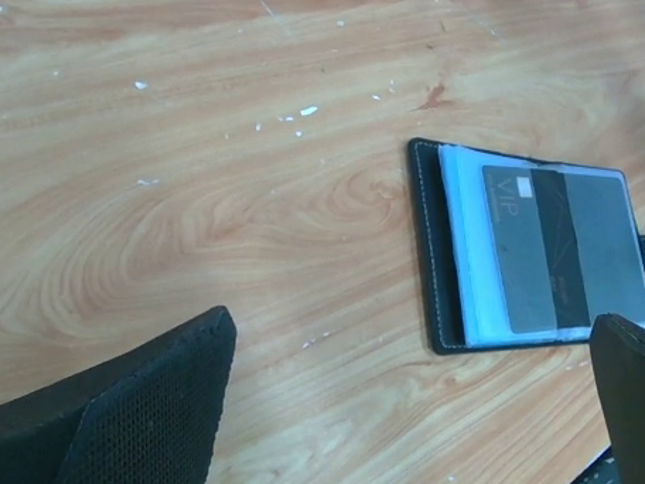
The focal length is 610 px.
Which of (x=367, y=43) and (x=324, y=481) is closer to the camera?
(x=324, y=481)

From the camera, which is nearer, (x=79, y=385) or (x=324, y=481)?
(x=79, y=385)

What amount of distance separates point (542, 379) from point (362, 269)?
4.32 inches

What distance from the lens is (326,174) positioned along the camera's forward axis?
27.3cm

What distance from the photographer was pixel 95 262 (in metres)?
0.226

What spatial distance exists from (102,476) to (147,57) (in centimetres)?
19.7

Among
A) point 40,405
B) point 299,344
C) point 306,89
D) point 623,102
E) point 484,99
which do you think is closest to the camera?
point 40,405

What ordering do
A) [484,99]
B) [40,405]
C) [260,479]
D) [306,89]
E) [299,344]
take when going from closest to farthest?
[40,405] → [260,479] → [299,344] → [306,89] → [484,99]

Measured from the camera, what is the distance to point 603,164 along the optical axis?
0.357 metres

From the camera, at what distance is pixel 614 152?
14.37 inches

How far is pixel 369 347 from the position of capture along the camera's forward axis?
0.258m

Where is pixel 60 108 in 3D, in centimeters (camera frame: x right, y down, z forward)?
(-9.3, -4.8, 23.6)

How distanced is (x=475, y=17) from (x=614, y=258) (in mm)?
158

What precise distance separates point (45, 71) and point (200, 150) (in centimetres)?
5.9

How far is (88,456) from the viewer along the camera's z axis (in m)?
0.090

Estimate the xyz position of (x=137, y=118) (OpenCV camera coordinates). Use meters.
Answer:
(-0.069, -0.047, 0.246)

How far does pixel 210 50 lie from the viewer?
267 mm

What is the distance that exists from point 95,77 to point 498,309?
0.194 m

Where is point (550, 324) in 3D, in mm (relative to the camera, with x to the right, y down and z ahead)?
(113, 41, 288)

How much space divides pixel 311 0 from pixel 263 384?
181mm

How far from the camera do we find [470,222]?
0.940 ft

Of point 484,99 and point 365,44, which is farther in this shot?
point 484,99

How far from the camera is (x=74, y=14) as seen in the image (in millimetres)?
248
